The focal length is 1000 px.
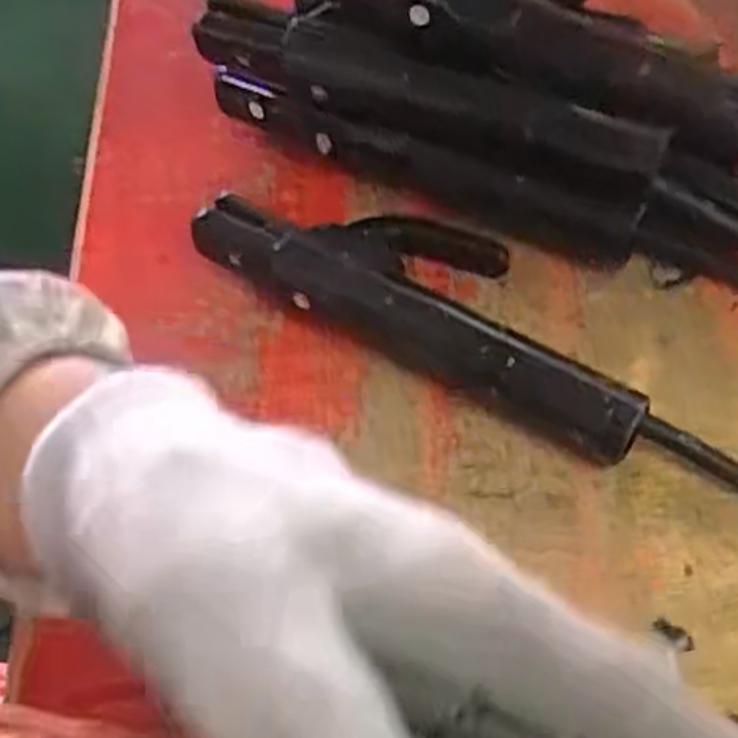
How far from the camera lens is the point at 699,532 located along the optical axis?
35.5cm

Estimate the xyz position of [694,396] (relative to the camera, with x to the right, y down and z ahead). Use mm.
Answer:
(125, 10, 376)

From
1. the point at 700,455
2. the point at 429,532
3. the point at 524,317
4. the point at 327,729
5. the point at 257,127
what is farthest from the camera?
the point at 257,127

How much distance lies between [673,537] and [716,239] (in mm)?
123

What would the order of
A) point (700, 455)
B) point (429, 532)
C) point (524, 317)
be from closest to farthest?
point (429, 532) < point (700, 455) < point (524, 317)

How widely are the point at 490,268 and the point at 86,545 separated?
0.257 m

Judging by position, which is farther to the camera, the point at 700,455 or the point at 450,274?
the point at 450,274

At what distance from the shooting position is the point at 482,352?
367mm

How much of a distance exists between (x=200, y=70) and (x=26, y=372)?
264 mm

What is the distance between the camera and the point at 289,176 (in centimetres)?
45.5

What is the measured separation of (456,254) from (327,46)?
0.094 meters

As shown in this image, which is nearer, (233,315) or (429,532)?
(429,532)

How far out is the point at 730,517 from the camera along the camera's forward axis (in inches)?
13.99

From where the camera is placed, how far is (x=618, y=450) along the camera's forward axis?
0.357 m

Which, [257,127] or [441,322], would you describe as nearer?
[441,322]

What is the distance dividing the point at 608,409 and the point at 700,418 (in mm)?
48

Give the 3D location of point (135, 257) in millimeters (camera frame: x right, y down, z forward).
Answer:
(-108, -51, 483)

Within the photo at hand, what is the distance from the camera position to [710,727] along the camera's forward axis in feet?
0.564

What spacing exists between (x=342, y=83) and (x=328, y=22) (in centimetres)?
2.3

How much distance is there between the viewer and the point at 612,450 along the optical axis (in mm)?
357

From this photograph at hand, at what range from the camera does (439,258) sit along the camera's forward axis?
16.16 inches

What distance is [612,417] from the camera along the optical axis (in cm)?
34.8

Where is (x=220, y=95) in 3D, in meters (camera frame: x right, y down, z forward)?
(-0.064, -0.120, 0.458)
